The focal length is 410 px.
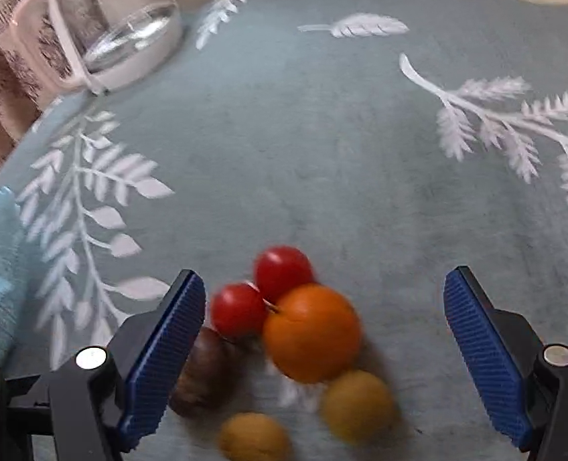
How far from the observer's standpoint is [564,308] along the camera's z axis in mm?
140

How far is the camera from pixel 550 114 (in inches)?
7.78

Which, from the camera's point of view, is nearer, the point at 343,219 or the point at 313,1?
the point at 343,219

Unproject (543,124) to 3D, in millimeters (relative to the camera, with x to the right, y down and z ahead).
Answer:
(147, -56, 196)

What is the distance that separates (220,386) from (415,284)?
9.6cm

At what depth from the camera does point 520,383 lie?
6.9cm

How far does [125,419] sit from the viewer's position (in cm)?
6.9

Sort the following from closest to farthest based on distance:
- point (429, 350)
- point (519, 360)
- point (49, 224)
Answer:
1. point (519, 360)
2. point (429, 350)
3. point (49, 224)

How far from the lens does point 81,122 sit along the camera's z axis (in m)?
0.419

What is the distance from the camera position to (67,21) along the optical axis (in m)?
0.389

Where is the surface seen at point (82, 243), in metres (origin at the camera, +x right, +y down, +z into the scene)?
(-0.152, 0.015, 0.287)

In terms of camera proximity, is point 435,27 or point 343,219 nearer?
point 343,219

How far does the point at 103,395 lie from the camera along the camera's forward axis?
7.4 cm

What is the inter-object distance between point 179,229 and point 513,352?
0.704 feet

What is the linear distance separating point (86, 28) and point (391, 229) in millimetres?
433

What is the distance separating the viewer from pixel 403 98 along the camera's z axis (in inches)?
9.84

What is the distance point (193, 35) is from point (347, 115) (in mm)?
297

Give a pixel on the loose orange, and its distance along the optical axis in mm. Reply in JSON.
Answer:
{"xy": [311, 332], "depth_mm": 149}
